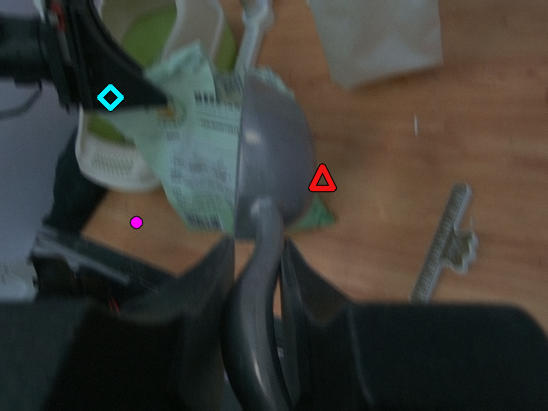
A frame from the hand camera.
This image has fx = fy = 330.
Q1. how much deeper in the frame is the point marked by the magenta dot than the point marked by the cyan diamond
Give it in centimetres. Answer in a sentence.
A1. How much farther the point marked by the magenta dot is than the point marked by the cyan diamond from the camera: 29.4cm.

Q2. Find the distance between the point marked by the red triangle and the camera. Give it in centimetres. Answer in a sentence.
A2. From the lens, the point marked by the red triangle is about 48.2cm away.

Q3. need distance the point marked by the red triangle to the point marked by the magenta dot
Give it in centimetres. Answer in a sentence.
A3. The distance of the point marked by the red triangle from the point marked by the magenta dot is about 37.9cm.

